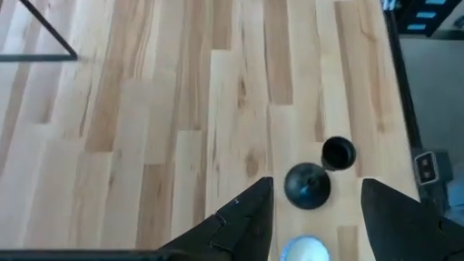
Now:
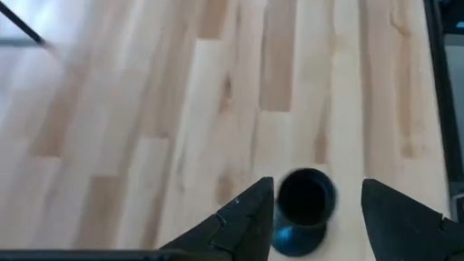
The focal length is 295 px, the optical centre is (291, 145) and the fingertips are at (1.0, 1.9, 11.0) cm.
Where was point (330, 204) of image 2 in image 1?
[351, 157]
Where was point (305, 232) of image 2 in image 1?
[317, 190]
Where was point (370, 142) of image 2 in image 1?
[354, 123]
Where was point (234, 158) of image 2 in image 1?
[256, 143]
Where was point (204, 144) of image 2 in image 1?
[230, 133]
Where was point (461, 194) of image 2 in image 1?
[419, 155]
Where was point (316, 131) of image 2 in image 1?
[314, 118]
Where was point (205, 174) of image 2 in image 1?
[235, 156]
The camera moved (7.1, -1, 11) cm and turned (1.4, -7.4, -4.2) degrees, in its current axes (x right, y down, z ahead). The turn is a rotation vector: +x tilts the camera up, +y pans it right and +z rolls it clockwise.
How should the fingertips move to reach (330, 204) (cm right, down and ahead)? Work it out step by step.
Match in image 1: (351, 157)
Lens distortion: small
With the camera's turn undone = (351, 157) rotated by (-1.4, 7.4, 4.2) degrees = (391, 171)
Disparity in x = 391 − 330 = 61 px
Pixels from centre = 391 − 291 = 100 px
Depth = (focal length × move right − pixels from centre × move ahead) / disparity = (295 × 7.1 − 100 × 11) / 61 = (2094.5 − 1100) / 61 = 994.5 / 61 = 16.3 cm
Right of the camera = (x − centre x) × depth / focal length = (330 − 291) × 16.3 / 295 = 2.2 cm
Down from the camera = (y − centre y) × depth / focal length = (204 − 145) × 16.3 / 295 = 3.3 cm
Offset = (right, down, depth) − fingertips = (2.2, 3.3, 16.3) − (1.0, 1.9, 11.0) = (1.2, 1.4, 5.3) cm
Between the fingers? no
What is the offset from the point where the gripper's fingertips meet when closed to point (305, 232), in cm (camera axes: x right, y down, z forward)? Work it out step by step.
Match in image 1: (317, 190)
Lens distortion: small
With the camera's turn undone = (317, 190) rotated by (-1.4, 7.4, 4.2) degrees = (352, 202)
Disparity in x = 352 − 305 = 47 px
Pixels from centre = 352 − 291 = 61 px
Depth = (focal length × move right − pixels from centre × move ahead) / disparity = (295 × 7.1 − 61 × 11) / 47 = (2094.5 − 671) / 47 = 1423.5 / 47 = 30.3 cm
Right of the camera = (x − centre x) × depth / focal length = (305 − 291) × 30.3 / 295 = 1.4 cm
Down from the camera = (y − centre y) × depth / focal length = (232 − 145) × 30.3 / 295 = 8.9 cm
Offset = (right, down, depth) − fingertips = (1.4, 8.9, 30.3) − (1.0, 1.9, 11.0) = (0.4, 7.0, 19.3) cm
Between the fingers? no
